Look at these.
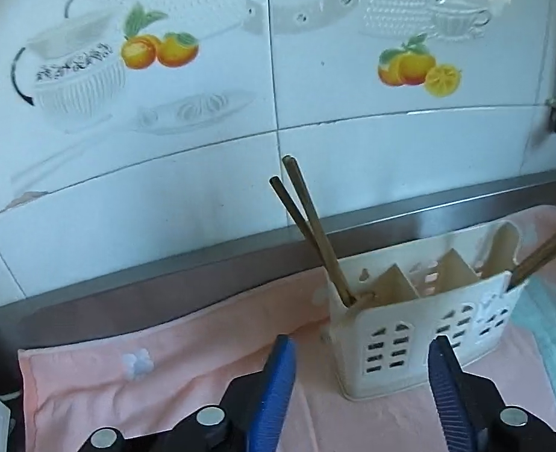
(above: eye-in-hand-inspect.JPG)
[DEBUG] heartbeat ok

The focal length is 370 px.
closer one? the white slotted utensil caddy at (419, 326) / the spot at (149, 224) the white slotted utensil caddy at (419, 326)
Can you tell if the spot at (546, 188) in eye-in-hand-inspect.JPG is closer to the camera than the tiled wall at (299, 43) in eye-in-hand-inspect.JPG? no
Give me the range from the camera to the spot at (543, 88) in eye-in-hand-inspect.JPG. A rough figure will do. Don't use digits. thirty-six centimetres
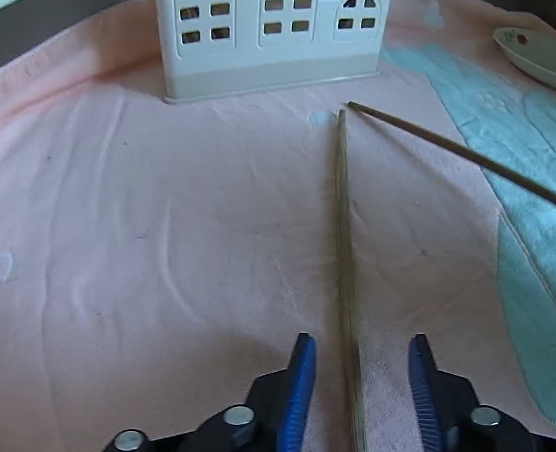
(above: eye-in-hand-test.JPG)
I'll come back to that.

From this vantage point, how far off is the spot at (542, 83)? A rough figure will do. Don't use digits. thirty-four centimetres
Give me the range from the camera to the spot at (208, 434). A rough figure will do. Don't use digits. seven centimetres
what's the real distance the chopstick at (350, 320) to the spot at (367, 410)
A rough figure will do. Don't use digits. four centimetres
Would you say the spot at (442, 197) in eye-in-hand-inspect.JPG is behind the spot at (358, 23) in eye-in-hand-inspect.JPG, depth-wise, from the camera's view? yes
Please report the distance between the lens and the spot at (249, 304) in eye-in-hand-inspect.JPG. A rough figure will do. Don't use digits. thirty-nine centimetres
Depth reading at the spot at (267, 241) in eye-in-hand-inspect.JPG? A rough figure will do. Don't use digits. thirty-nine centimetres
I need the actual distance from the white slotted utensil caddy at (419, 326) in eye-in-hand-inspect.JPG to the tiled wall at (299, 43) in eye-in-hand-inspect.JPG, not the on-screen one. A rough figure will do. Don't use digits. twenty-six centimetres
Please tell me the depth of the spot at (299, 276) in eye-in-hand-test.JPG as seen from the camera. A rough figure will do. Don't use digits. sixteen centimetres
